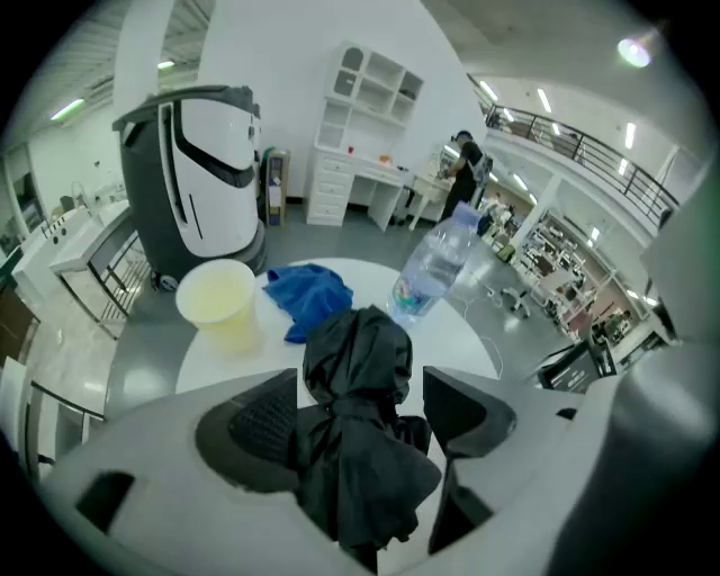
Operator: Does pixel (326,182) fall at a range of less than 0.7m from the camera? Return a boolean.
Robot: False
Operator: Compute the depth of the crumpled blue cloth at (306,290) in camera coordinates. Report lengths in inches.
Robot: 9.2in from the camera.
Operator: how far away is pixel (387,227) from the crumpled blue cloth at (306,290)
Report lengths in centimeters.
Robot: My estimate is 217.8cm.
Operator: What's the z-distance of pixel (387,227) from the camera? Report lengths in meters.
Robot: I'd estimate 2.207m.
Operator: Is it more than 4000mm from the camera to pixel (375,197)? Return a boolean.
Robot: False
